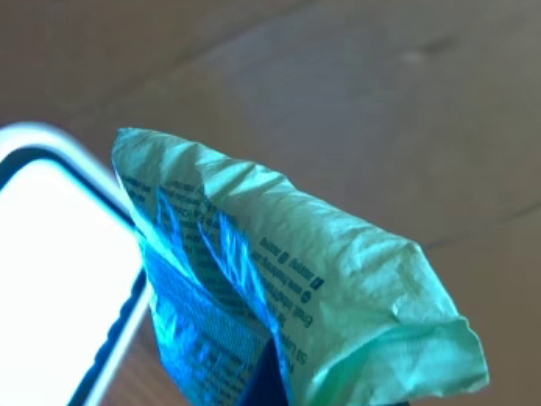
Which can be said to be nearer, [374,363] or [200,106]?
[374,363]

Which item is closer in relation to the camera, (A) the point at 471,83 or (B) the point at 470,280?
(A) the point at 471,83

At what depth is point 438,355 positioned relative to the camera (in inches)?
2.89

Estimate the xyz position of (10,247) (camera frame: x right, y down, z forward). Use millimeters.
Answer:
(-83, 14, 177)

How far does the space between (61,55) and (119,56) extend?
3.1cm

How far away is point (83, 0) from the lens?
259 millimetres

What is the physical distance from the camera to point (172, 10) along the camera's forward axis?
0.822ft

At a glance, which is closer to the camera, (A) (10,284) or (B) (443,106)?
(A) (10,284)

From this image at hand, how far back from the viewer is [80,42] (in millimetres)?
269

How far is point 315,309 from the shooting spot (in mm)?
77

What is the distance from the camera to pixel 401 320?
0.237 feet

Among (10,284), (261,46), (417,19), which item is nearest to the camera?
(10,284)

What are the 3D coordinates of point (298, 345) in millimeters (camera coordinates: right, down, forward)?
(4, 21, 75)

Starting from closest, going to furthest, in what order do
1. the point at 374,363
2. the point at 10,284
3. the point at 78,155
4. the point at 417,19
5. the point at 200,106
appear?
the point at 374,363
the point at 10,284
the point at 78,155
the point at 417,19
the point at 200,106

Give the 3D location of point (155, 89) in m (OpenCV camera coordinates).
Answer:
(-0.059, -0.059, 0.271)

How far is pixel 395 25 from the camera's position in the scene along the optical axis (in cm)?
22.9

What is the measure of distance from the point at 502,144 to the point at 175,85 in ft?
0.558

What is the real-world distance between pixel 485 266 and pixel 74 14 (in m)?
0.254

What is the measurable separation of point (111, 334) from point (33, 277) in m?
0.037

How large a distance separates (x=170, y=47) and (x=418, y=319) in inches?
8.68

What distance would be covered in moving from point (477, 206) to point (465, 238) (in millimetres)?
20

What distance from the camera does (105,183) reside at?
0.674ft

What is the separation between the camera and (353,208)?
27.4 cm
